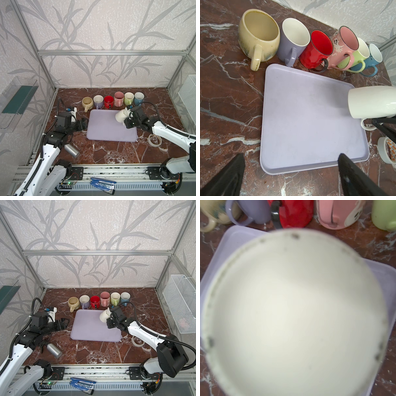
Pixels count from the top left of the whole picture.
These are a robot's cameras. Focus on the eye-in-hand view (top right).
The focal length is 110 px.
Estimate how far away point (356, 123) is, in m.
0.42
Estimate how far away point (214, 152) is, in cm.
22.1
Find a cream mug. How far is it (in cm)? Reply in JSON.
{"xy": [255, 46], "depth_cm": 24.9}
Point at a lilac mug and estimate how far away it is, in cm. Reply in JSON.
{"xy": [287, 49], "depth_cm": 30.5}
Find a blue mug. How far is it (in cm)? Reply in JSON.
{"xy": [373, 62], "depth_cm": 43.5}
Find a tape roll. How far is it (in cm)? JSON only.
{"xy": [381, 149], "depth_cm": 42.2}
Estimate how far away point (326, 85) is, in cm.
41.2
